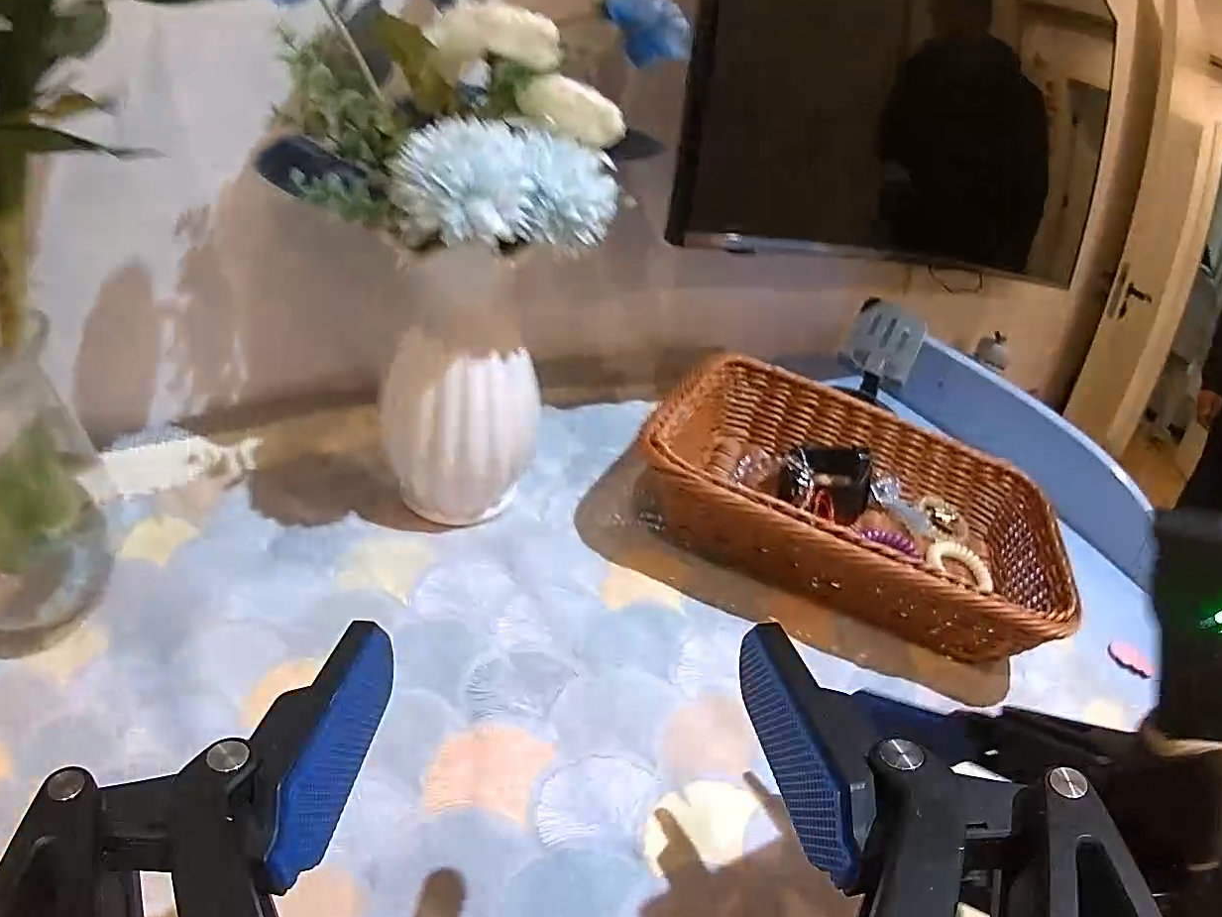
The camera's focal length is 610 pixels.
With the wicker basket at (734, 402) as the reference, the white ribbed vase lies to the left in the picture.
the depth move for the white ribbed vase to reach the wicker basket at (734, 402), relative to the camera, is farther
